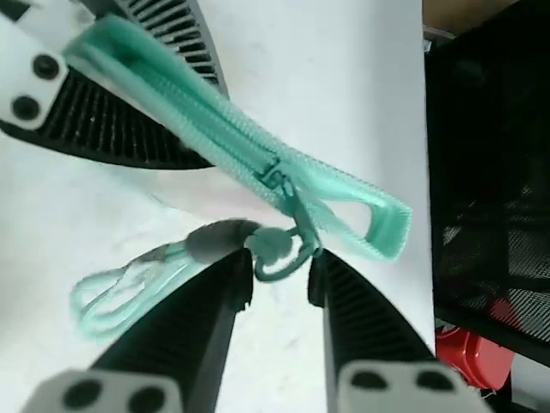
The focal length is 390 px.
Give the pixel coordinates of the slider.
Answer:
[275, 175]

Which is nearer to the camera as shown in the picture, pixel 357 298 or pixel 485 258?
pixel 357 298

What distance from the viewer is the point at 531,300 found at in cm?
53.5

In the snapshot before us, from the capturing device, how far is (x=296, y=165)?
143 millimetres

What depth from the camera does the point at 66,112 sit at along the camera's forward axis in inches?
5.01

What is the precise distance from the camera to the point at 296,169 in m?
0.143

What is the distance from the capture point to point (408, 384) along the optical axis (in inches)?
3.01

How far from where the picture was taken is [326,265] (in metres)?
0.128

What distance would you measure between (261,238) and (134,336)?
0.057 meters

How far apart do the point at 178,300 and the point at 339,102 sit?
1.293 ft

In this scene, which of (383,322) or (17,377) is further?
(17,377)

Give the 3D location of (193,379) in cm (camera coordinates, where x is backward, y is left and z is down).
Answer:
(-8.2, 1.9, 3.6)

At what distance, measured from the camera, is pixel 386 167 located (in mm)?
507

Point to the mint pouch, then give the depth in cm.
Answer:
[190,103], 14.6 cm

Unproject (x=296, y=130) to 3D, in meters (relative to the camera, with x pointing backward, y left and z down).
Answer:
(-0.426, -0.013, -0.084)

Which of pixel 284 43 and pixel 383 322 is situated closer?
pixel 383 322

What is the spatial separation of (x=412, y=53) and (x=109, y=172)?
0.425 metres

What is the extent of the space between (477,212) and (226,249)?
1.722ft

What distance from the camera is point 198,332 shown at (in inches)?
3.79
